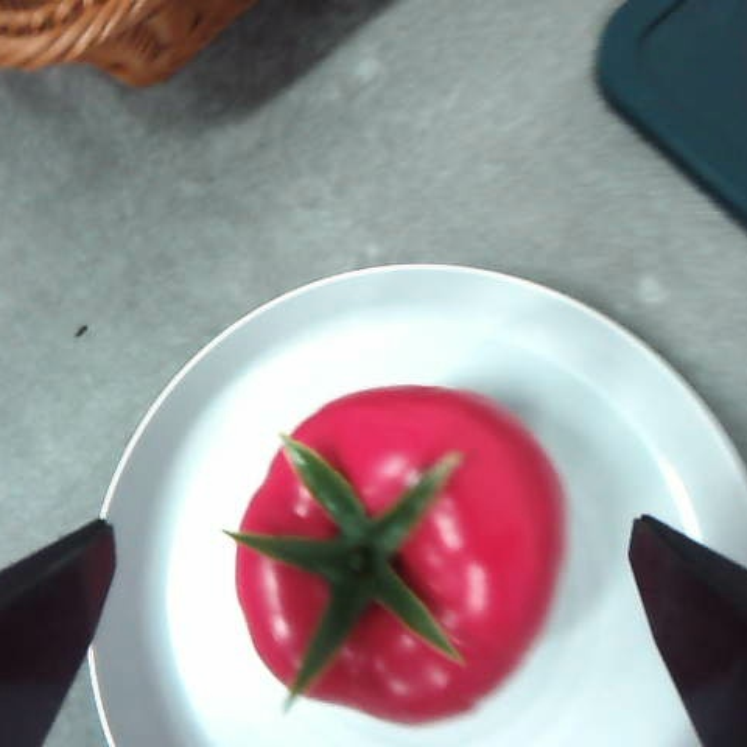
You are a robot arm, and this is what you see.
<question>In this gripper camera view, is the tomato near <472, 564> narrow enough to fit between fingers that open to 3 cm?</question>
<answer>nope</answer>
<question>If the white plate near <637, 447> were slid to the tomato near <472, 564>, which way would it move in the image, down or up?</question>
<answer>down</answer>
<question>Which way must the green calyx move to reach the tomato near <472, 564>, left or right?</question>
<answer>right</answer>
